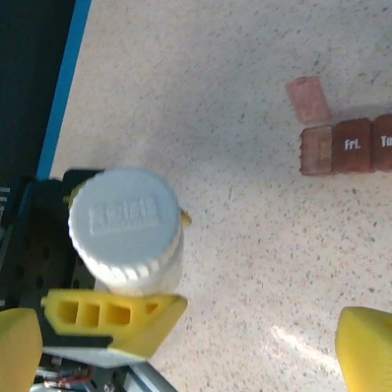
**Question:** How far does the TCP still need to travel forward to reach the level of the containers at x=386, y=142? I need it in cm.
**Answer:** It's 18.2 centimeters.

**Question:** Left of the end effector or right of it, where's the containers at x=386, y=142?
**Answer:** From what I can see, right.

